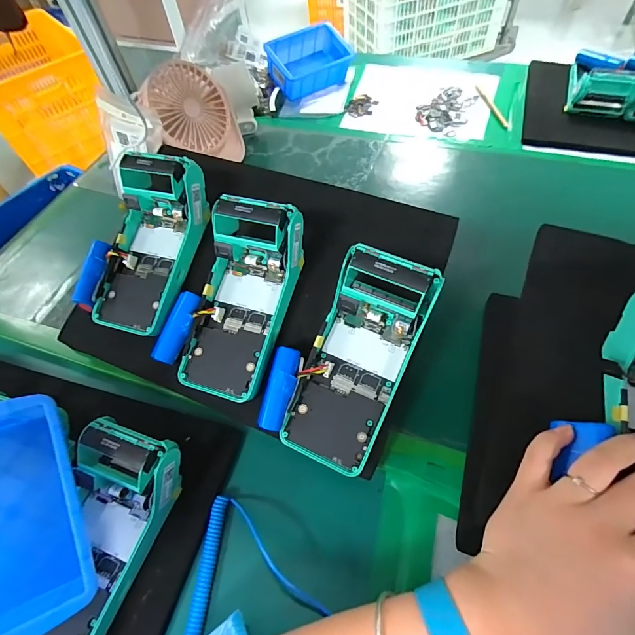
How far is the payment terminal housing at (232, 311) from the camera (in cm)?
33.0
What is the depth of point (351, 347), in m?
0.277
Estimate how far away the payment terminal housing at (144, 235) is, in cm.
36.6
